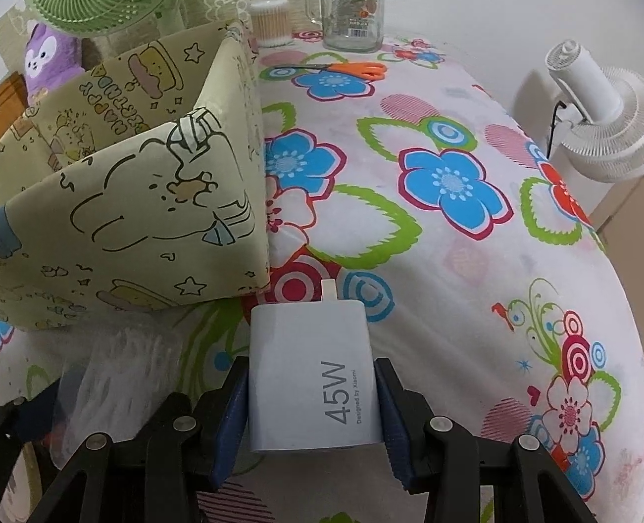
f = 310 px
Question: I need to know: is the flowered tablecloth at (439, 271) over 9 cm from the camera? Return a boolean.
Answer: True

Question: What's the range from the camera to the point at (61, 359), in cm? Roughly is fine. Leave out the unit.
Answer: 13

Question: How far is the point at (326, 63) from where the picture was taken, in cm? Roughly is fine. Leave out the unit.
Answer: 30

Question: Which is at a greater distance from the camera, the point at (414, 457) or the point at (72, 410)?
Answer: point at (72, 410)

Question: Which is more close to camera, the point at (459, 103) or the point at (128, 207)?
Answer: point at (128, 207)

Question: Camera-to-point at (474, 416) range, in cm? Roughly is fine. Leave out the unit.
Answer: 11

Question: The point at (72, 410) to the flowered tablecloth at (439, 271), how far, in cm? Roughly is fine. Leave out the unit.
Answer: 22

